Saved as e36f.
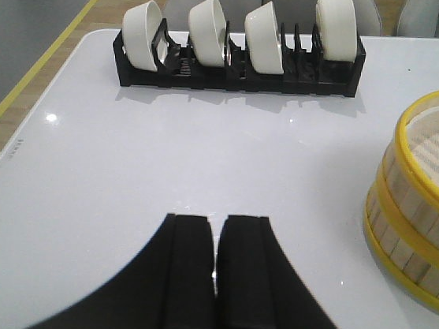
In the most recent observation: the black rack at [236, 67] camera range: 66 cm
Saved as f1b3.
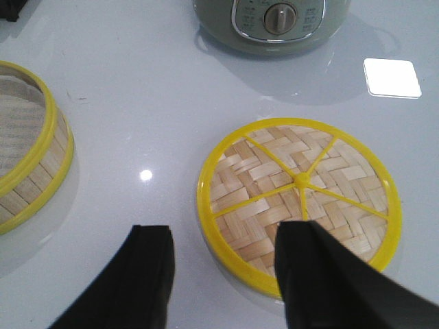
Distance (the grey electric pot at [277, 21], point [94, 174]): 30 cm
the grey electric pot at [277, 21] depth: 43 cm
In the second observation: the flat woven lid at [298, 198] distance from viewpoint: 35 cm
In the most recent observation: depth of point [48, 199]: 38 cm
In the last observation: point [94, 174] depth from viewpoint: 41 cm
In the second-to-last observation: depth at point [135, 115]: 61 cm
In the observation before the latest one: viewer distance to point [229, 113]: 62 cm
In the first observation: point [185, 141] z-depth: 57 cm
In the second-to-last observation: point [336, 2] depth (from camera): 59 cm
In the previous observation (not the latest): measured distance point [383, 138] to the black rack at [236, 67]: 26 cm
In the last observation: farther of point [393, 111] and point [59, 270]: Point [393, 111]
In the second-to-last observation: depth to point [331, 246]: 44 cm
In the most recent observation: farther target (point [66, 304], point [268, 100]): Point [268, 100]
